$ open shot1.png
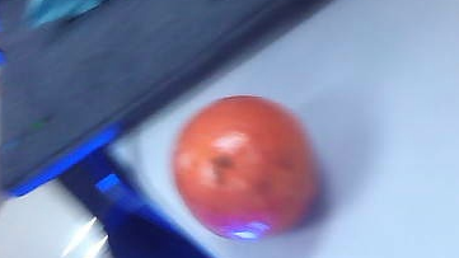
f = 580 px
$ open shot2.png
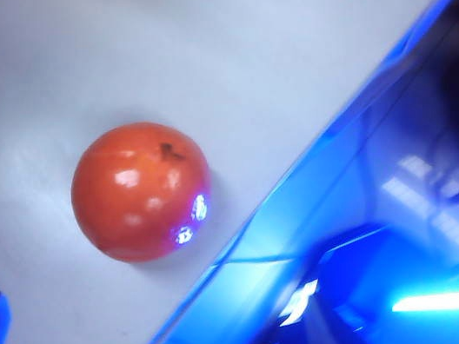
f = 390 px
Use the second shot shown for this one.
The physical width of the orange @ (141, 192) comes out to 7 centimeters.
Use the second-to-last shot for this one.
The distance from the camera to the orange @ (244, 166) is 28 centimeters.
